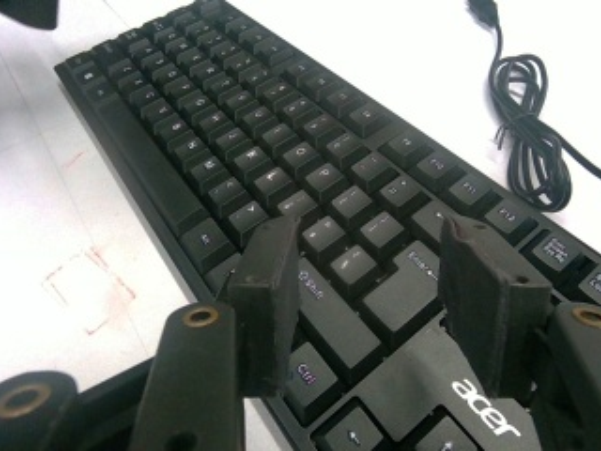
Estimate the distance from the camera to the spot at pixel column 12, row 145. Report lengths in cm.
26.2cm
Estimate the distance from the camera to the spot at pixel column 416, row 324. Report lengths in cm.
14.0cm
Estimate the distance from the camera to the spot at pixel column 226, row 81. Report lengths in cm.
23.7cm
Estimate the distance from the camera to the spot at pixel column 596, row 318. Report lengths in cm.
6.4cm
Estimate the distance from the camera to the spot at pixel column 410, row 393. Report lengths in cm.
12.8cm
